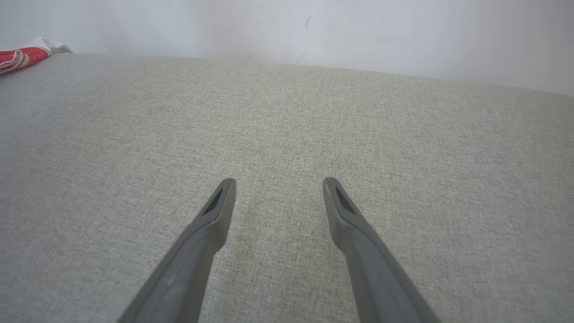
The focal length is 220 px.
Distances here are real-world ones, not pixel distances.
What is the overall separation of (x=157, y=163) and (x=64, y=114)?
0.14 metres

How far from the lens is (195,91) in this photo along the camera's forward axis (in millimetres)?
228

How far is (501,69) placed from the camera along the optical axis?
0.33 meters

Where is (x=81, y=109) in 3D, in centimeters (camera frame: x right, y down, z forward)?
(-20.6, -5.2, 21.4)

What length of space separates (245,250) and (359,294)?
73mm

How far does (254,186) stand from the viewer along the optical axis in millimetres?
148

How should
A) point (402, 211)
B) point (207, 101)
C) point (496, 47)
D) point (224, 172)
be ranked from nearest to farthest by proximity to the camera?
point (402, 211), point (224, 172), point (207, 101), point (496, 47)

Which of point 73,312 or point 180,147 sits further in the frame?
point 180,147

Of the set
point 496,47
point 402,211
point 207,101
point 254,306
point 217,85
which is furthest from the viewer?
point 496,47

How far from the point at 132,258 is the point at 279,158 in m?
0.11

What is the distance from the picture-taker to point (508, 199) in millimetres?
139

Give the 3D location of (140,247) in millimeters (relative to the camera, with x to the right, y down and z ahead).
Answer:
(-85, 51, 127)

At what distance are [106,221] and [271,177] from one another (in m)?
0.11

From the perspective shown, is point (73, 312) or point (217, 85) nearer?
point (73, 312)

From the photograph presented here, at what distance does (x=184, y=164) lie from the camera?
0.16 metres

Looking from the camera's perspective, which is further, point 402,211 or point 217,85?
point 217,85

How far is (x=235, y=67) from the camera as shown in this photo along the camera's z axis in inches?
10.42

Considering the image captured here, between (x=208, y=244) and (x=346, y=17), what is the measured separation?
0.39m

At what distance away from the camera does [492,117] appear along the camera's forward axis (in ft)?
0.63

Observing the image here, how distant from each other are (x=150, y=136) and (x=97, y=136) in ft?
0.16

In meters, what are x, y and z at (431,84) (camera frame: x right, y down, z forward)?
(0.158, -0.083, 0.234)

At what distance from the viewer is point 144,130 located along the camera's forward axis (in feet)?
0.61

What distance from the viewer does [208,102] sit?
21.3 cm
